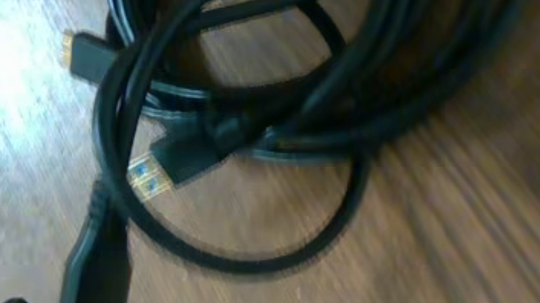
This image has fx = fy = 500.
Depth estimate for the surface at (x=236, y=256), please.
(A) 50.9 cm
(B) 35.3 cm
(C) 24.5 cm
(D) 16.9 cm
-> D
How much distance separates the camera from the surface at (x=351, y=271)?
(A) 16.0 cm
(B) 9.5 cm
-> A
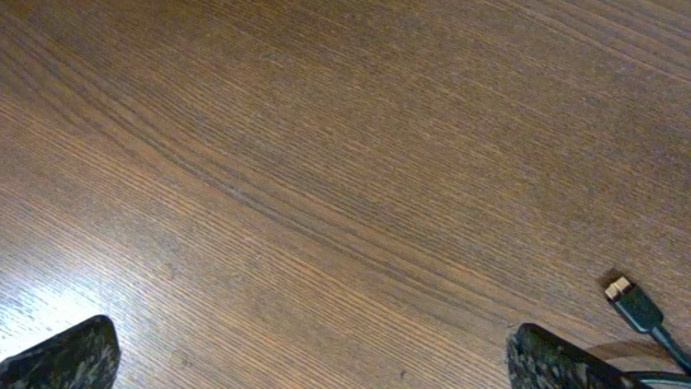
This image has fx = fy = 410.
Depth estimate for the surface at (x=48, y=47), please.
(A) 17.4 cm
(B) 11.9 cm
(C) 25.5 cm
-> C
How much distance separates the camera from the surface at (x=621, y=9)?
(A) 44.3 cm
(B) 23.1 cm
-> B
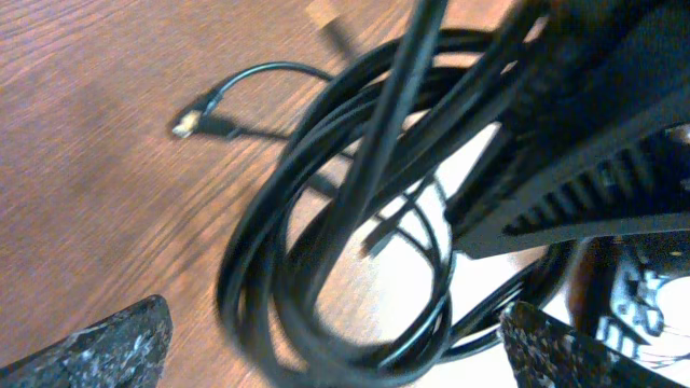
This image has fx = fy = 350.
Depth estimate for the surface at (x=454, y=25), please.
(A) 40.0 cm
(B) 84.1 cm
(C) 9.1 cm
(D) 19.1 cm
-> A
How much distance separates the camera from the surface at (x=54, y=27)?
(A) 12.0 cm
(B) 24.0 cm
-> B
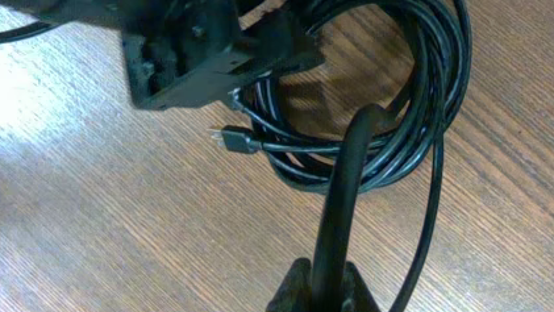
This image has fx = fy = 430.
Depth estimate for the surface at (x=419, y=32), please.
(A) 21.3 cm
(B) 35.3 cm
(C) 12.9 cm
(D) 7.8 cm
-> A
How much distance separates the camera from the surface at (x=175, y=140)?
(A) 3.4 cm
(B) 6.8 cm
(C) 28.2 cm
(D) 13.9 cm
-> C
